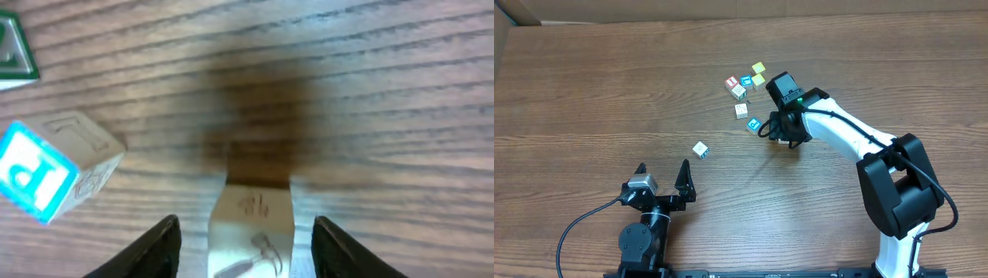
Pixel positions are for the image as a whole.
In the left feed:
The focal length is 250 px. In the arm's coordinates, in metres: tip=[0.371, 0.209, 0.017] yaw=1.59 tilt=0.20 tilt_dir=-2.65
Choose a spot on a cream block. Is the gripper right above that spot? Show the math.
Cream block: at (253, 231)
Spot straight below the gripper: (243, 230)
Error right in the image ≈ 0.004 m
Error up in the image ≈ 0.005 m
Image right, in the arm's axes = (cos(yaw), sin(yaw)) = (cos(1.59), sin(1.59)) = (-0.019, 1.000)
Image up, in the arm's axes = (-sin(yaw), cos(yaw)) = (-1.000, -0.019)
Move = error right × image right + error up × image up = 0.004 × (-0.019, 1.000) + 0.005 × (-1.000, -0.019) = (-0.005, 0.004) m
Target = tip + move = (0.371, 0.209) + (-0.005, 0.004) = (0.366, 0.213) m
Length of the move = √((-0.005)² + 0.004²) = 0.006 m
Lined up (within 0.02 m)? 0.006 < 0.02, so yes
